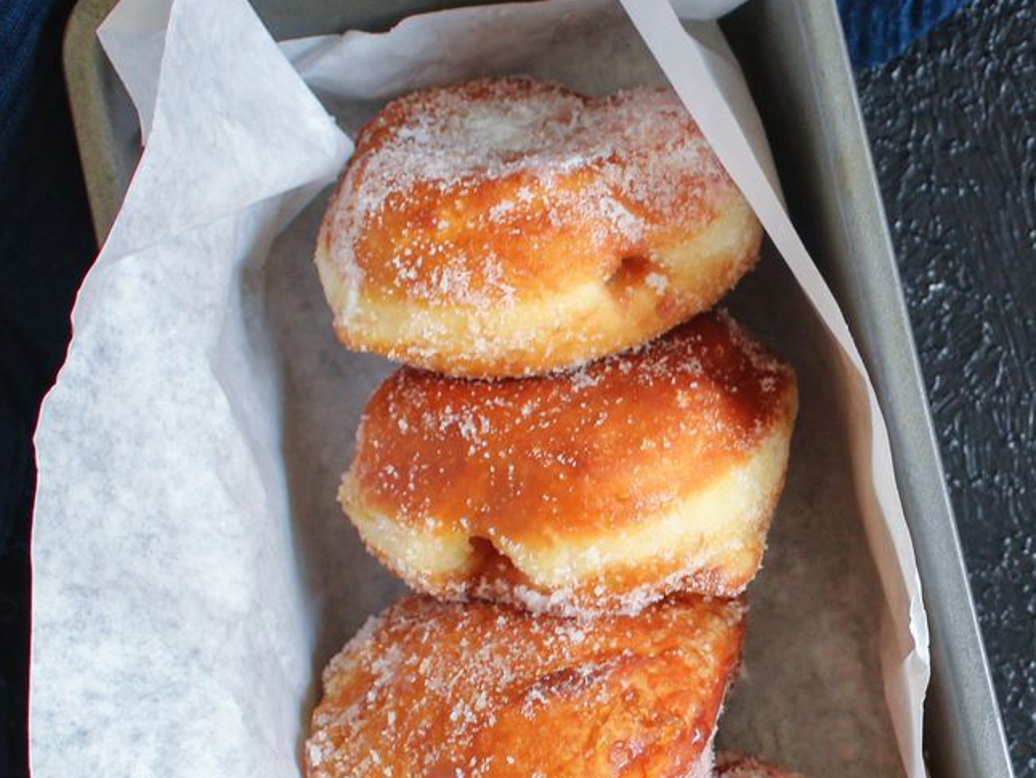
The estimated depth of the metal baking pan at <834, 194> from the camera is 476 millimetres.
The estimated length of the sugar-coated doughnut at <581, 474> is 78 millimetres.
